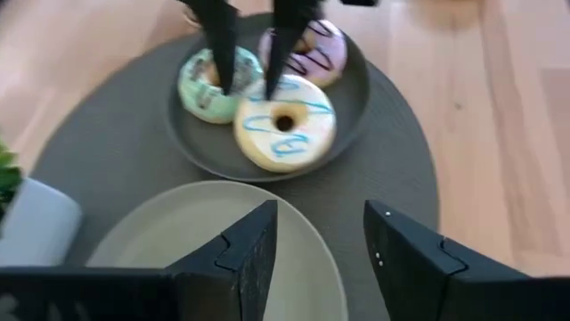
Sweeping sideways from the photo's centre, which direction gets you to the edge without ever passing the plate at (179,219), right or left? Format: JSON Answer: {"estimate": "right"}
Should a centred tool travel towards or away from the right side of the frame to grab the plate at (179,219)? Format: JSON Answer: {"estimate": "away from"}
